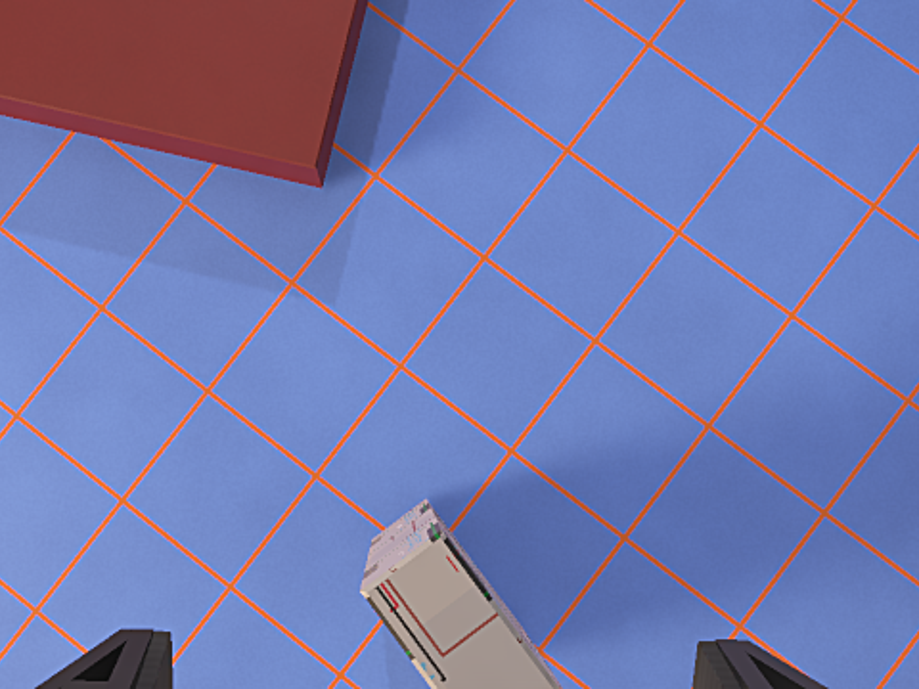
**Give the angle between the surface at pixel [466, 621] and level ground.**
Roughly 0°

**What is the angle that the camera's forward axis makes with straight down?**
Roughly 6°

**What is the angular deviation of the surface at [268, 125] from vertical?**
Roughly 90°

